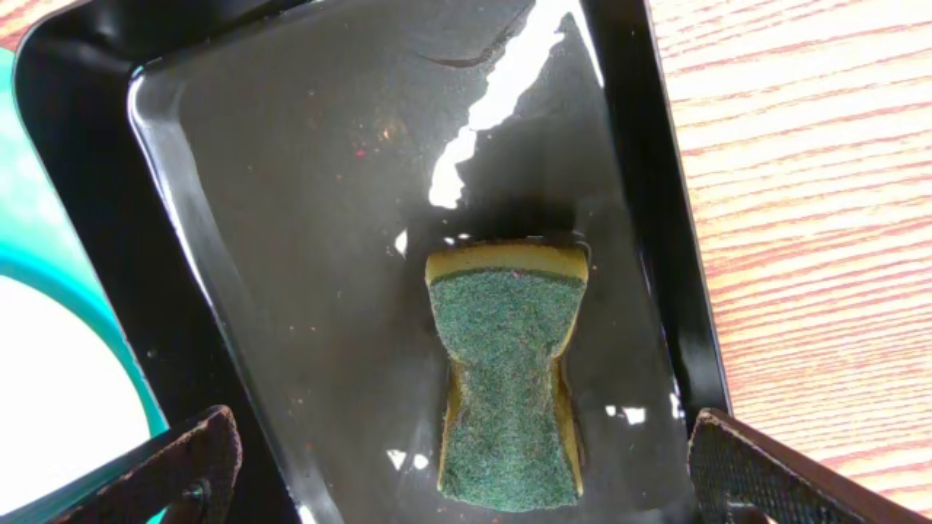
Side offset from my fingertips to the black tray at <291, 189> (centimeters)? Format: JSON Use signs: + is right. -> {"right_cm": -6.6}
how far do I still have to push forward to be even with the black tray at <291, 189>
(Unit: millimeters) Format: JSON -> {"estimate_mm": 104}
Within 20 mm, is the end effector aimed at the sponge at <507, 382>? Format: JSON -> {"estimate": false}
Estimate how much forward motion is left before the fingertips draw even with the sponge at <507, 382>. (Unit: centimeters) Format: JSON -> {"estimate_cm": 5.7}
